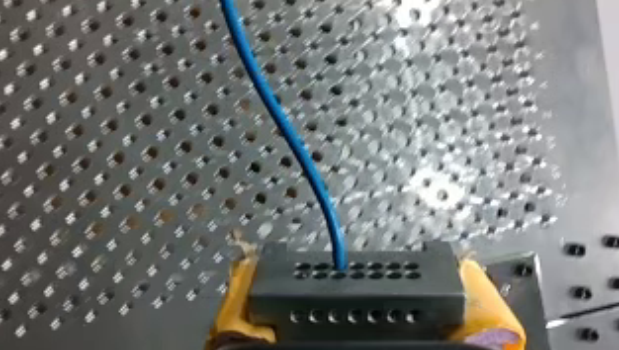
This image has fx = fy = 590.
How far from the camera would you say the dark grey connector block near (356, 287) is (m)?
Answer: 0.110 m.
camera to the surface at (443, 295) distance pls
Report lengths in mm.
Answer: 107 mm.
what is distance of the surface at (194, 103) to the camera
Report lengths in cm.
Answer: 37.6 cm.
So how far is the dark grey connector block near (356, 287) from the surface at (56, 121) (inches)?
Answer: 12.1 in.
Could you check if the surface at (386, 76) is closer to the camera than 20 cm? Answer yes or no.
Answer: No.
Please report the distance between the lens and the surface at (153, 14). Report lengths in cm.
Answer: 37.4 cm.
